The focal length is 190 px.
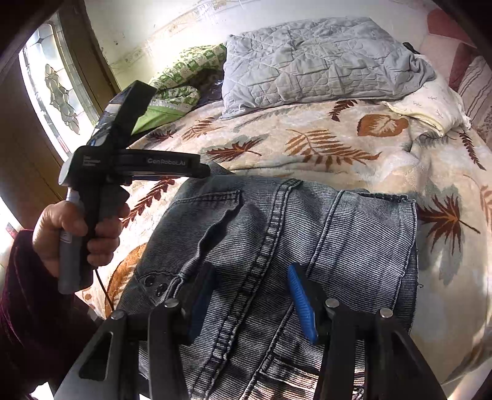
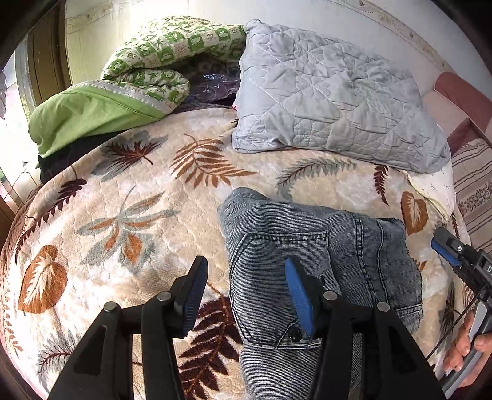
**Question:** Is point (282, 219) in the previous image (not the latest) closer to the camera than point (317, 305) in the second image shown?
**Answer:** No

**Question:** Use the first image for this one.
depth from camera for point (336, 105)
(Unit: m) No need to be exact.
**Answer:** Approximately 0.38 m

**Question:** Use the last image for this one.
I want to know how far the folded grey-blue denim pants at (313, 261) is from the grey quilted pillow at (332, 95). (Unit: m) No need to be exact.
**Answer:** Approximately 0.33 m

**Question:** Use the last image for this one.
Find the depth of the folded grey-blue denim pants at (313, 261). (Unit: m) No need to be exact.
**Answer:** Approximately 0.18 m

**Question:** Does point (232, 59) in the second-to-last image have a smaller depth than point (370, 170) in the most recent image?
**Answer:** No

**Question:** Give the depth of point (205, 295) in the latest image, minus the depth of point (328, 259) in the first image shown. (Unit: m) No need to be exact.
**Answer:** 0.08 m

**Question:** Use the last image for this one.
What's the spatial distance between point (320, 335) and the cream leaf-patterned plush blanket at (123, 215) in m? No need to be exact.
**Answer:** Approximately 0.28 m

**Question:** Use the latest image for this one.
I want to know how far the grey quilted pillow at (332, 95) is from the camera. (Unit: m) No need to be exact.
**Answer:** Approximately 0.30 m

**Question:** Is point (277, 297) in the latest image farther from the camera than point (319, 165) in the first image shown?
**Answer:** No

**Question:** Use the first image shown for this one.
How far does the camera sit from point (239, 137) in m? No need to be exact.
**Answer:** Approximately 0.38 m

